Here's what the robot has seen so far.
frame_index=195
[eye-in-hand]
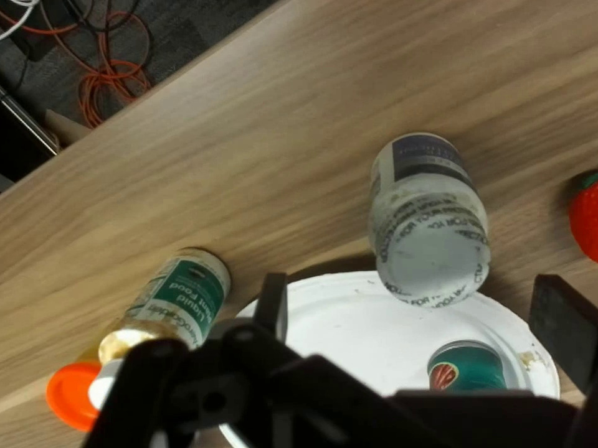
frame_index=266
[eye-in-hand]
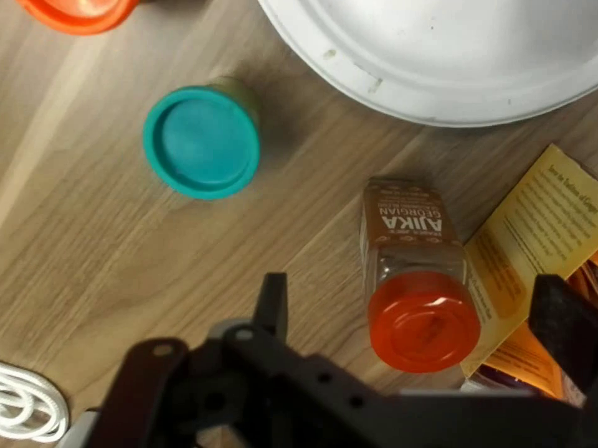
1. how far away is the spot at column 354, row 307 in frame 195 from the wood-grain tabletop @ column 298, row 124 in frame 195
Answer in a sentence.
The distance from the wood-grain tabletop @ column 298, row 124 in frame 195 to the spot at column 354, row 307 in frame 195 is 4.5 inches.
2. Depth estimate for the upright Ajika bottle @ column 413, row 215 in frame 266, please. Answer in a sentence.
From the lens, the upright Ajika bottle @ column 413, row 215 in frame 266 is about 8.6 inches away.
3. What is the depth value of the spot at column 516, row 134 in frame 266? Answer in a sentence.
From where the picture was taken, the spot at column 516, row 134 in frame 266 is about 9.5 inches away.
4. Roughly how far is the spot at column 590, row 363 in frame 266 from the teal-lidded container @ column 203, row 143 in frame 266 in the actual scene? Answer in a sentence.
As the crow flies, the spot at column 590, row 363 in frame 266 to the teal-lidded container @ column 203, row 143 in frame 266 is 6.5 inches.
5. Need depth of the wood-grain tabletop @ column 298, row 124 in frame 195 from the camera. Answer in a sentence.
The image puts the wood-grain tabletop @ column 298, row 124 in frame 195 at a depth of 9.0 inches.
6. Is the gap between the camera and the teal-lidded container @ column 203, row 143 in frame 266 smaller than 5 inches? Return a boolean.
false
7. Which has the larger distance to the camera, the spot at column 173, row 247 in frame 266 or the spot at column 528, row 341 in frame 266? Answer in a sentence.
Of the two, the spot at column 173, row 247 in frame 266 and the spot at column 528, row 341 in frame 266, the farther is the spot at column 173, row 247 in frame 266.
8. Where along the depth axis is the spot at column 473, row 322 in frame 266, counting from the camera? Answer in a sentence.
The spot at column 473, row 322 in frame 266 sits 6.7 inches from the camera.
